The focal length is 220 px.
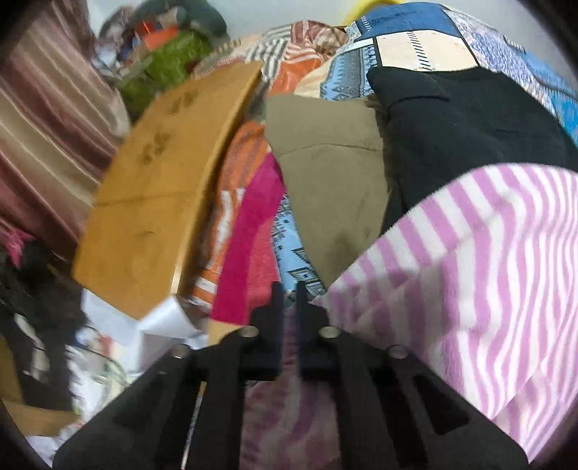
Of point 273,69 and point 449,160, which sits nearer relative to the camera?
point 449,160

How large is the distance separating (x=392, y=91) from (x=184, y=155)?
27.0 centimetres

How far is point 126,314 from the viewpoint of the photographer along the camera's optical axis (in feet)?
0.68

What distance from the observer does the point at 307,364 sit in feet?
0.21

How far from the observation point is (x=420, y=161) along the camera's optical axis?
0.282ft

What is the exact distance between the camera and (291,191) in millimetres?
130

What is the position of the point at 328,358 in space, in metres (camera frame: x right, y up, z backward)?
(0.013, -0.043, -0.067)

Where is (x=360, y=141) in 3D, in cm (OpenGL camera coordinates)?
(4.5, 5.8, -12.7)

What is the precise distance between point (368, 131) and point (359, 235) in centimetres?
7.4

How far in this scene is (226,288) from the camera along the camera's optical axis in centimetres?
14.3

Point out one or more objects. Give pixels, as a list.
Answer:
- striped pants [469,271]

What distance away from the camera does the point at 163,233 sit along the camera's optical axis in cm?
22.9

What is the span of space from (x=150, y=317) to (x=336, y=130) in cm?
19.8

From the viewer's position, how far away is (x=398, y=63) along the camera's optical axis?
0.20 m

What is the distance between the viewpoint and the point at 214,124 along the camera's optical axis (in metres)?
0.28

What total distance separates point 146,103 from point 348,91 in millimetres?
1253

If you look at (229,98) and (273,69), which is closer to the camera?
(229,98)

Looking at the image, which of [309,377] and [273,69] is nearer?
[309,377]
